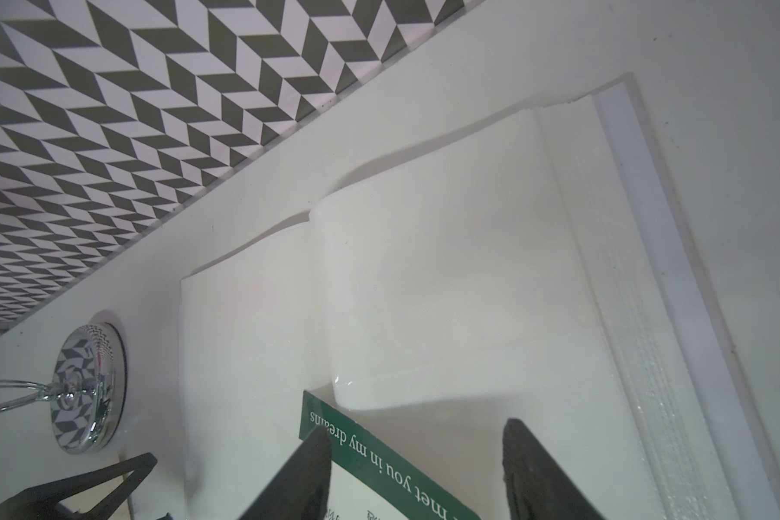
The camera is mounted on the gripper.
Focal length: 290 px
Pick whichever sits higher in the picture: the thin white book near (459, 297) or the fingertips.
The thin white book near (459, 297) is higher in the picture.

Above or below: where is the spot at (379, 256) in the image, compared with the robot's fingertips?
In the image, the spot at (379, 256) is above the robot's fingertips.

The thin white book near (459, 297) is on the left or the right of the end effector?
Pretty sure it's right.

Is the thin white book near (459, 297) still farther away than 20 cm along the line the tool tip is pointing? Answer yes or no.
No

